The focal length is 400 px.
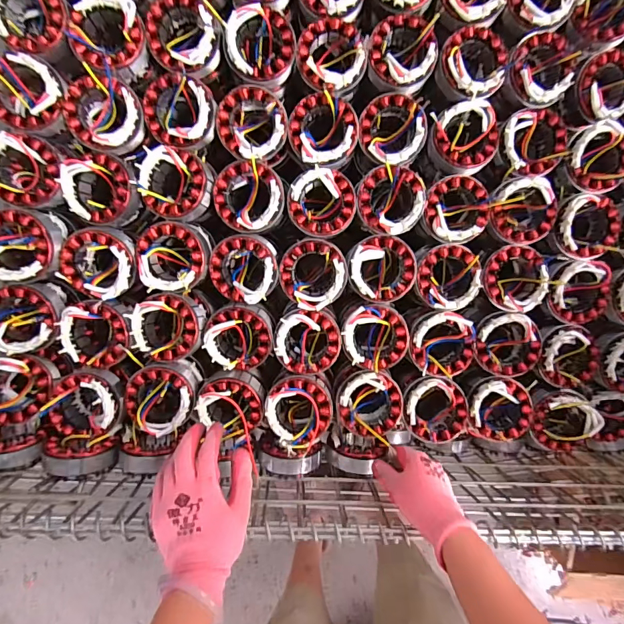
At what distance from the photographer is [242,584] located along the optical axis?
95.7 centimetres

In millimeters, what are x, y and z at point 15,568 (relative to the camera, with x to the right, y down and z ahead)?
(-673, 582, 934)

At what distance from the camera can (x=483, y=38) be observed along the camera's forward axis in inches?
19.54

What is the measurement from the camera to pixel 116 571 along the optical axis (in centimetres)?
94.9

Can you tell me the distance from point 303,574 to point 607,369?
0.63 metres

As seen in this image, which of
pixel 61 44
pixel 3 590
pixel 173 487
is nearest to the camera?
pixel 173 487

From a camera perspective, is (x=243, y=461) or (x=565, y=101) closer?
(x=243, y=461)

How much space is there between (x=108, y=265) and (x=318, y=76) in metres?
0.37

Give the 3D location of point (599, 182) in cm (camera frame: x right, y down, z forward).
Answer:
(38.2, -17.2, 52.0)

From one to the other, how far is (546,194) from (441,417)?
0.33m

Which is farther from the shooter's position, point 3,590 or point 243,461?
point 3,590

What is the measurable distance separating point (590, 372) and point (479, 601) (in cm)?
35.4

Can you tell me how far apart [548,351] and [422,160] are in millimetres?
318

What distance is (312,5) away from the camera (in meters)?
0.49

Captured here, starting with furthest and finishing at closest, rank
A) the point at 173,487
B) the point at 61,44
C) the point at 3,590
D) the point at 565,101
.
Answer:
the point at 3,590 → the point at 565,101 → the point at 61,44 → the point at 173,487

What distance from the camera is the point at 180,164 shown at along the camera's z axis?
0.49 meters

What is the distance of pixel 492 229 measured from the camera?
53.4 centimetres

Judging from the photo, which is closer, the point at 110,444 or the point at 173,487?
the point at 173,487

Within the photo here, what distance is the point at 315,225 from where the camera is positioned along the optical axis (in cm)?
51.2

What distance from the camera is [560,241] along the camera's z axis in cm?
52.7

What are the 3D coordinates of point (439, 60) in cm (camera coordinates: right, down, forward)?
(16.3, -32.0, 50.0)

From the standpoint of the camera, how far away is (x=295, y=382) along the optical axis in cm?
52.4

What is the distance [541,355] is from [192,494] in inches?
18.42
